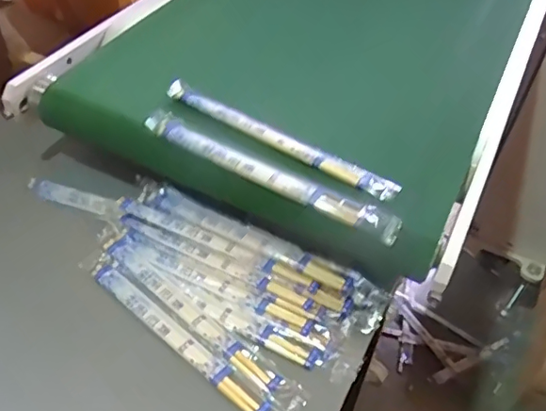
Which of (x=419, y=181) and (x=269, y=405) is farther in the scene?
(x=419, y=181)

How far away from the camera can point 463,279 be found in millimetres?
1187

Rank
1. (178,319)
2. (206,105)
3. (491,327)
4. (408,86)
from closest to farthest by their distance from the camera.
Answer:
(178,319)
(206,105)
(408,86)
(491,327)

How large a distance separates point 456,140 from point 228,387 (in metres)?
0.396

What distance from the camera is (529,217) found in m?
0.977

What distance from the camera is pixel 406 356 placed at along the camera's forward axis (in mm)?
1053

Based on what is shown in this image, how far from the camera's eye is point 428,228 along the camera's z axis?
2.313 ft

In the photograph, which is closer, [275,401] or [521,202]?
[275,401]

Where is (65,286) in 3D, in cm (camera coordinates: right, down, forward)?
(-21.8, 8.4, 57.1)

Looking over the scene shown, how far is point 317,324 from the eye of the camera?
43.8 centimetres

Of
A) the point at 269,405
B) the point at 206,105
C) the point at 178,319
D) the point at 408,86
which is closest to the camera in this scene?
the point at 269,405

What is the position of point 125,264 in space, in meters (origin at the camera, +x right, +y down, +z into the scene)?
(-0.127, 0.051, 0.468)

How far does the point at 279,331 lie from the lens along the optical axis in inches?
17.26

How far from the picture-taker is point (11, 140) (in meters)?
0.555

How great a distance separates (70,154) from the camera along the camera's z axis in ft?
1.860

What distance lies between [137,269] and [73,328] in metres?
0.156

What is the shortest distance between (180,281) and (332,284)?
0.422ft

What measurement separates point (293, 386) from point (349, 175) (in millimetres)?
169

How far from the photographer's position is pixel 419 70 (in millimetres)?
681

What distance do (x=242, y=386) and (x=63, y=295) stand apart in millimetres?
257

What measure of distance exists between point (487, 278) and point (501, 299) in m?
0.051

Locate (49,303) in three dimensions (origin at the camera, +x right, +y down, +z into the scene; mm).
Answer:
(-232, 101, 565)

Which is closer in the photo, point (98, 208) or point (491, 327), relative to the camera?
point (98, 208)
